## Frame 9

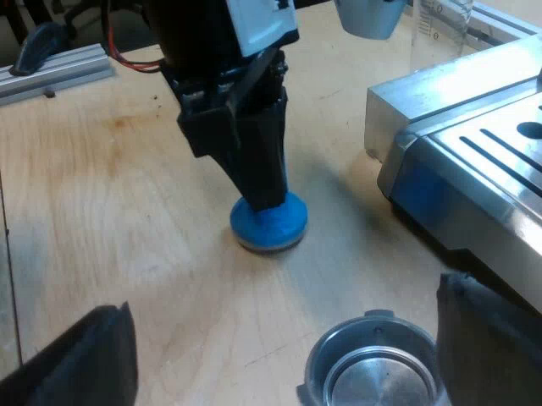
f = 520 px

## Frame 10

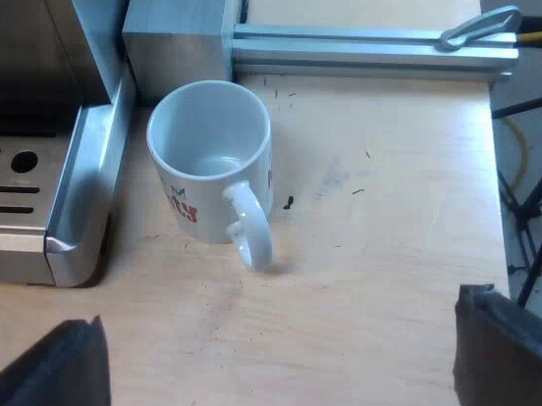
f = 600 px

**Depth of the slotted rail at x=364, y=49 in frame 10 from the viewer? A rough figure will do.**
Roughly 51 centimetres from the viewpoint.

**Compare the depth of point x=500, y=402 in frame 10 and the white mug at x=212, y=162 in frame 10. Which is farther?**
The white mug at x=212, y=162 in frame 10.

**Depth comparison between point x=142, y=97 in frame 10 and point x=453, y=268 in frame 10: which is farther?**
I'd go with point x=142, y=97 in frame 10.

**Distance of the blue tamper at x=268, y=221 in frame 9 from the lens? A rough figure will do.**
32 centimetres or so.

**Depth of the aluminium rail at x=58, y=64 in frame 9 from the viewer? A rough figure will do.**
It's about 51 centimetres away.

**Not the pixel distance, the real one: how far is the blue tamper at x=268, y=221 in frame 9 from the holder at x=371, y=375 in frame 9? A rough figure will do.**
My estimate is 12 centimetres.

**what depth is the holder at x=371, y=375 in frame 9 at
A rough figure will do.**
That's 24 centimetres.

